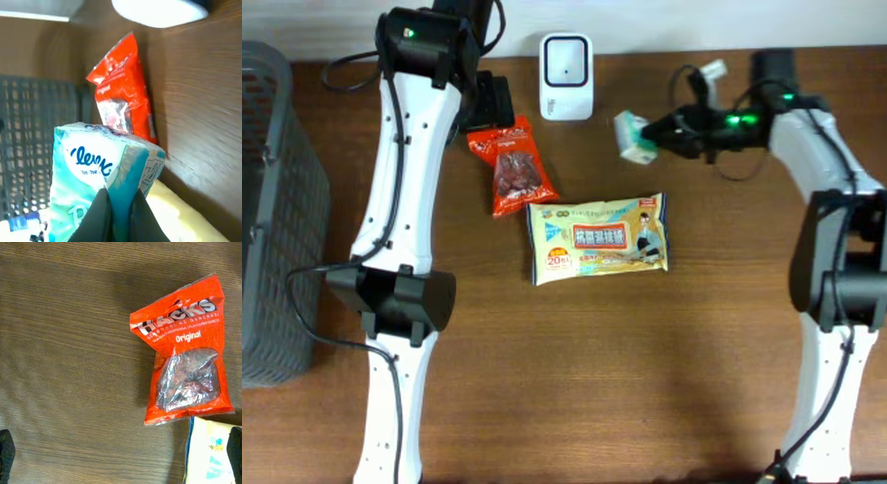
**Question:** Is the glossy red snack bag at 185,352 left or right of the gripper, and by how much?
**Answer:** 7 centimetres to the right

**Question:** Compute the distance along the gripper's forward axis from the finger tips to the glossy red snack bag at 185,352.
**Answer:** 14 centimetres

